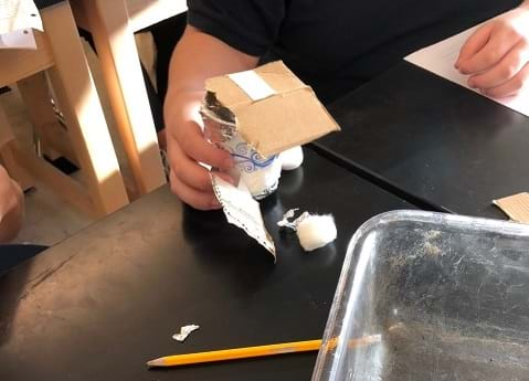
Give the true size of the yellow pencil along its longest axis. Roughly 0.186 m
How much does the corrugated cardboard piece at pixel (272, 108) measure along its longest side? Roughly 0.115 m
How wide is the cotton ball at pixel (316, 231) where the fingers would close on it? Roughly 0.034 m
what is distance of the cotton ball at pixel (316, 231) to the camera Roughly 0.858 m
Estimate how far from the lens the corrugated cardboard piece at pixel (272, 108) is. Roughly 0.816 m
